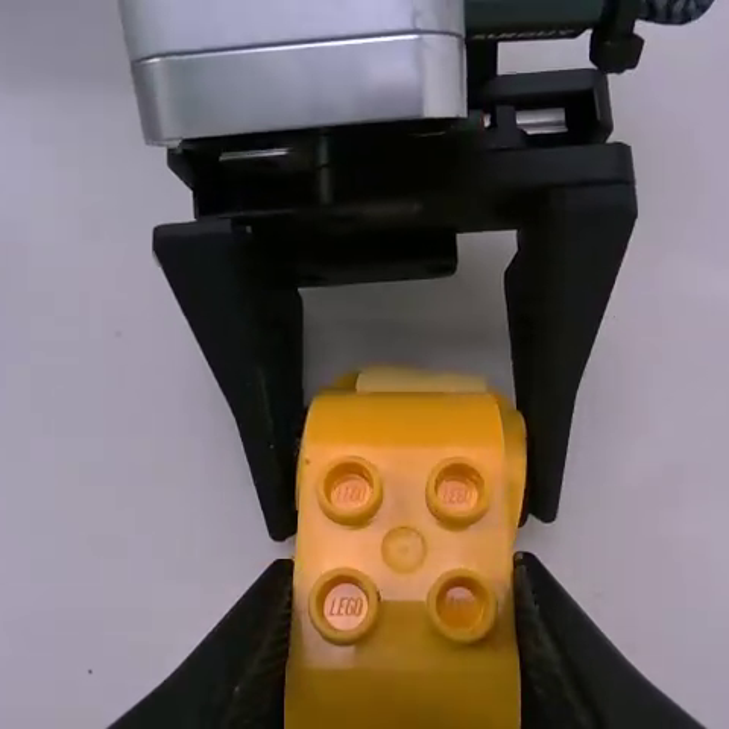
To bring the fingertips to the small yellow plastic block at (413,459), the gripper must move 0.00 meters to the right, 0.02 meters up and 0.01 meters forward.
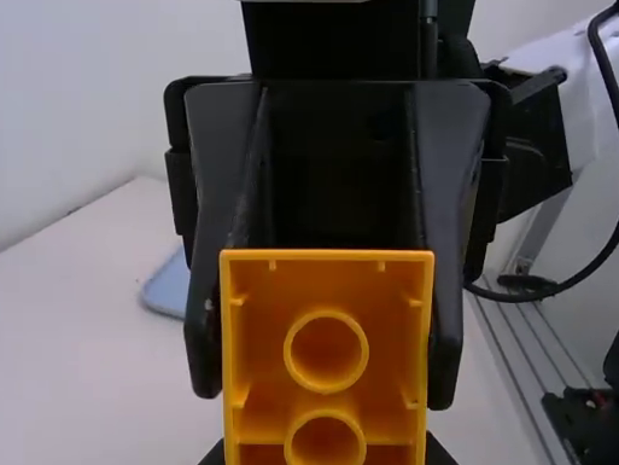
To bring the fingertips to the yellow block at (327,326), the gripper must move 0.00 meters to the right, 0.03 meters up and 0.00 meters back.
